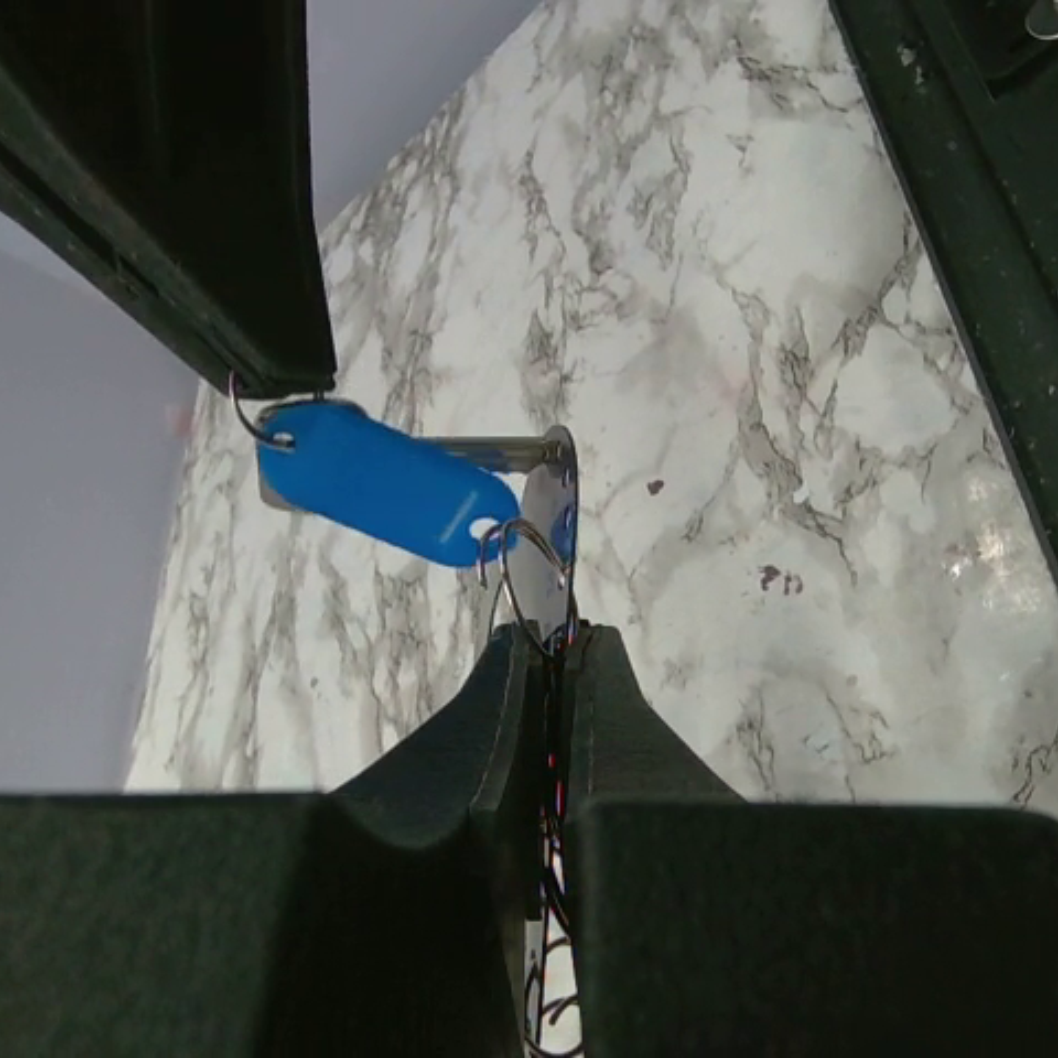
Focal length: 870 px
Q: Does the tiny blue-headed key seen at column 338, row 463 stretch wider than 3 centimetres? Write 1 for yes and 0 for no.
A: 0
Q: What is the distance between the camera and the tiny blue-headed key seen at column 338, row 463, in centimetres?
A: 14.9 centimetres.
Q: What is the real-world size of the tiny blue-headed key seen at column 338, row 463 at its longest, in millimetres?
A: 43 millimetres.
